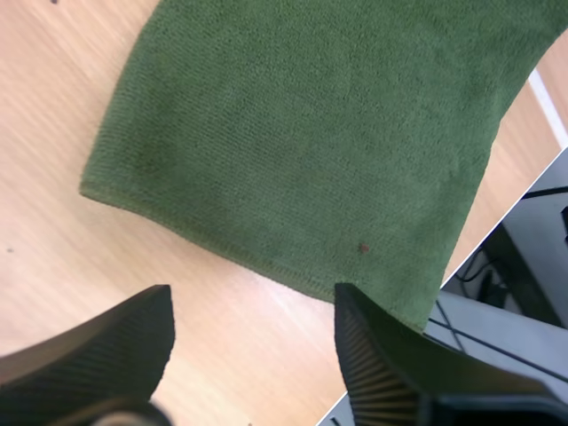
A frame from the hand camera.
Question: For this photo, is pixel x=508, y=200 or pixel x=262, y=53 closer to the camera?
Answer: The nearer one is pixel x=262, y=53.

Question: Need depth of pixel x=294, y=265 from the camera.
Answer: 17.5 centimetres, roughly.

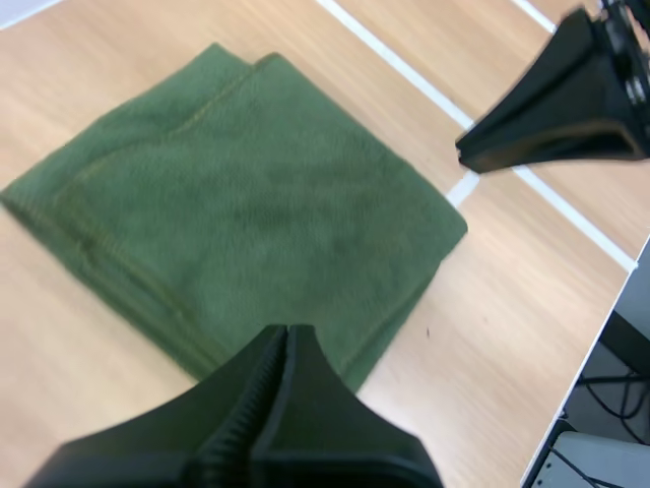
Question: For this photo, is pixel x=507, y=24 or pixel x=484, y=268 closer to the camera?
Answer: The nearer one is pixel x=484, y=268.

Question: Need depth of pixel x=343, y=266 from the camera.
Answer: 24.7 centimetres, roughly.

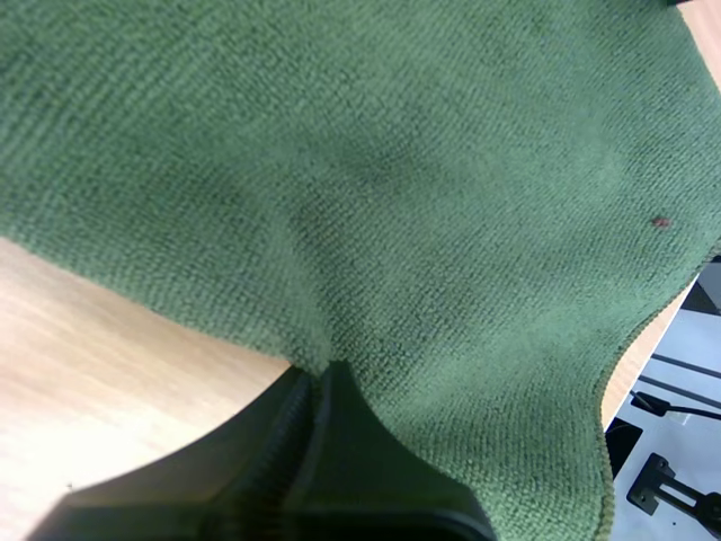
Question: For this photo, is pixel x=314, y=321 or pixel x=483, y=277 closer to the camera?
Answer: The nearer one is pixel x=314, y=321.

Question: Need depth of pixel x=460, y=450 from the camera.
Answer: 14.3 centimetres, roughly.

